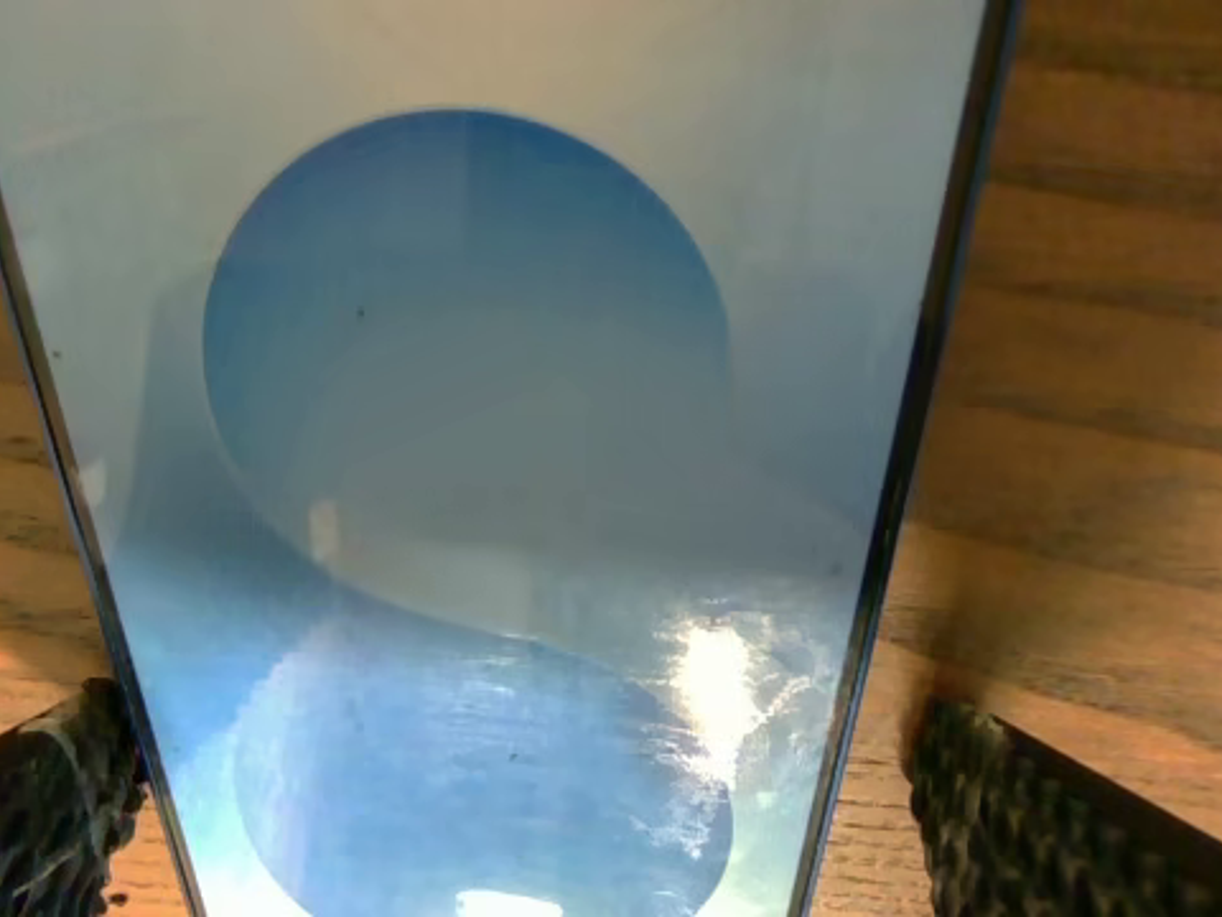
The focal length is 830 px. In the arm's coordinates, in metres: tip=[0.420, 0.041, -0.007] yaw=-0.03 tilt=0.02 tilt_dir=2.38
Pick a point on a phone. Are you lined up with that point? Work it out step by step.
Phone: at (479, 271)
Going straight down, the gripper lands at: (525, 752)
Gap right in the picture ≈ -0.004 m
Gap up in the picture ≈ 0.058 m
Picture right, in the arm's axes = (cos(yaw), sin(yaw)) = (cos(-0.03), sin(-0.03)) = (1.000, -0.030)
Picture up, in the arm's axes = (-sin(yaw), cos(yaw)) = (0.030, 1.000)
Move = gap right × picture right + gap up × picture up = -0.004 × (1.000, -0.030) + 0.058 × (0.030, 1.000) = (-0.002, 0.058) m
New position = tip + move = (0.420, 0.041) + (-0.002, 0.058) = (0.418, 0.099) m
Distance to move = √((-0.002)² + 0.058²) = 0.058 m
Lined up (within 0.02 m)? 0.058 ≥ 0.02, so no
